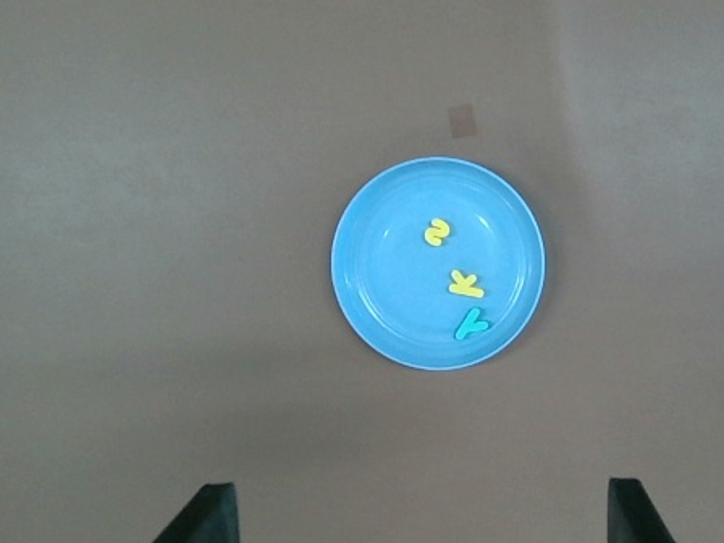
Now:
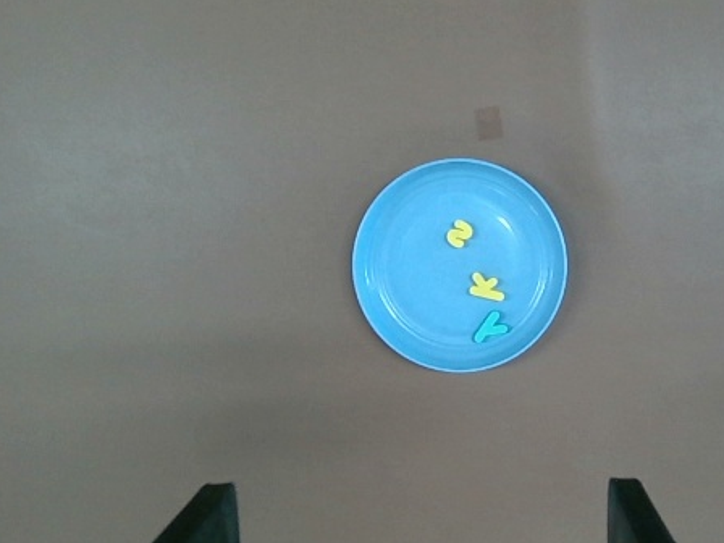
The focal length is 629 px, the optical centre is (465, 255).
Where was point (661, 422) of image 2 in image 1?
[646, 413]
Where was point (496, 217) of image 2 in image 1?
[473, 214]
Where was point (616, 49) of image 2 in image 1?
[586, 42]
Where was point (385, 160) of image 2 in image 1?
[361, 162]
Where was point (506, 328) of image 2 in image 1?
[487, 325]
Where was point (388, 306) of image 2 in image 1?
[369, 306]
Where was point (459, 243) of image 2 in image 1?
[437, 241]
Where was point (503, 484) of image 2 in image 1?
[490, 479]
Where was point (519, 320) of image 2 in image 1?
[500, 316]
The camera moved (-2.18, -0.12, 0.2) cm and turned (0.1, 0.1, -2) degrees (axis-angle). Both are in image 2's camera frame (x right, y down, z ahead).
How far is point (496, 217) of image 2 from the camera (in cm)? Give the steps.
In image 1: (473, 214)
Lens distortion: small
With the camera's turn undone = (473, 214) rotated by (-0.1, -0.1, 2) degrees = (473, 215)
Disparity in x = 473 - 496 = -23 px
Pixels from centre = 473 - 465 = 8 px
Depth = (focal length · move right - pixels from centre · move ahead) / disparity = (629 · (-2.18) - 8 · 0.2) / (-23) = (-1371.22 - 1.6) / (-23) = -1372.82 / (-23) = 59.7 cm
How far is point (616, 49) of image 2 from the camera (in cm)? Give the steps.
In image 1: (586, 42)
Lens distortion: small
With the camera's turn undone = (586, 42) rotated by (-0.1, -0.1, 2) degrees = (592, 48)
Disparity in x = 592 - 616 = -24 px
Pixels from centre = 592 - 465 = 127 px
Depth = (focal length · move right - pixels from centre · move ahead) / disparity = (629 · (-2.18) - 127 · 0.2) / (-24) = (-1371.22 - 25.4) / (-24) = -1396.62 / (-24) = 58.2 cm
